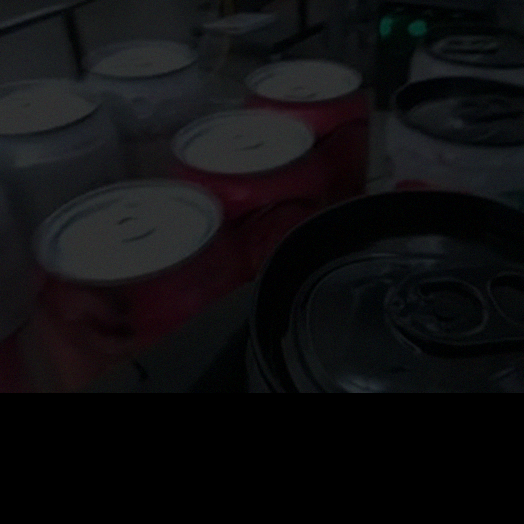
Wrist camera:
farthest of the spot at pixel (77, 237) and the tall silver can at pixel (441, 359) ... spot at pixel (77, 237)
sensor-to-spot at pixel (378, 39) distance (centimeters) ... 270.1
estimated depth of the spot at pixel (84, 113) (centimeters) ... 28.8
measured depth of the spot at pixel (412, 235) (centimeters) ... 10.6
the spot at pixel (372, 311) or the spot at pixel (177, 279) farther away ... spot at pixel (177, 279)
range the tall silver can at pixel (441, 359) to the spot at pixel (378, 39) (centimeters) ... 275.8
